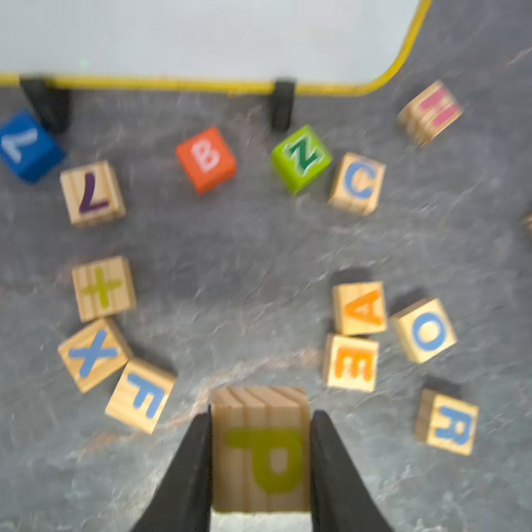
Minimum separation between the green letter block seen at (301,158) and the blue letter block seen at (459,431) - 15.9 cm
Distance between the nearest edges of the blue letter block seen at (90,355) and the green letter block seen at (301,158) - 14.3 cm
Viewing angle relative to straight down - 10 degrees
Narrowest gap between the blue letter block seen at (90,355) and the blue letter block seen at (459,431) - 20.3 cm
